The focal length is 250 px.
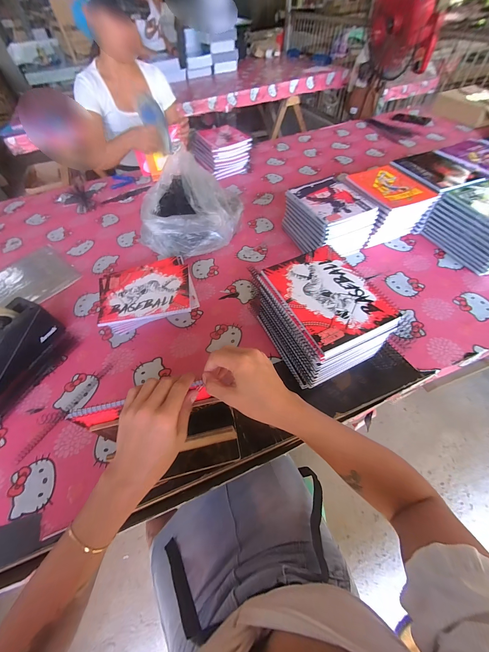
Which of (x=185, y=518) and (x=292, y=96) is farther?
(x=292, y=96)

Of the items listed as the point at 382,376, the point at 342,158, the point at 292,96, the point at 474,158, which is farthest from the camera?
the point at 292,96

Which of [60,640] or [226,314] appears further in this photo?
[226,314]

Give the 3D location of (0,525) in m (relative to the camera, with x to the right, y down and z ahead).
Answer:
(-0.397, 0.325, 0.404)

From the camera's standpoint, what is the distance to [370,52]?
1.760 m

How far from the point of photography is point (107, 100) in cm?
102.9

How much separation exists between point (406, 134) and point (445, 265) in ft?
3.106

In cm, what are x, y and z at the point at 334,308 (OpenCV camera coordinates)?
(14.7, -2.9, 40.7)

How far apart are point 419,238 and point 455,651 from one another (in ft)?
2.718

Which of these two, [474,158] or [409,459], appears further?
[409,459]

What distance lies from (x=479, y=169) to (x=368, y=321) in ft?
2.356

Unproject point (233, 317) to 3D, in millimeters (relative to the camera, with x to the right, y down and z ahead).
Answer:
(-27, -20, 607)

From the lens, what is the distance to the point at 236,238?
78.6 centimetres

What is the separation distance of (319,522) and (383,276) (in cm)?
58.9

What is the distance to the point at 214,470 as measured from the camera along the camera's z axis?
0.421 metres

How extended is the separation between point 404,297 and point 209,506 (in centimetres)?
68.0

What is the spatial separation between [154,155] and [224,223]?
61.9 cm

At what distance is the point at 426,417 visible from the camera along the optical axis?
51.59 inches

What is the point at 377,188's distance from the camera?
688 millimetres

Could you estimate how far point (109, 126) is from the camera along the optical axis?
1.078m

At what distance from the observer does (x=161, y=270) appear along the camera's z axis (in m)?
0.620

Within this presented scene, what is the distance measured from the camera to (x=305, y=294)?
0.427 m

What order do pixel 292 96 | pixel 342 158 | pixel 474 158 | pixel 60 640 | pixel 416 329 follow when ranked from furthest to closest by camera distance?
1. pixel 292 96
2. pixel 342 158
3. pixel 474 158
4. pixel 416 329
5. pixel 60 640
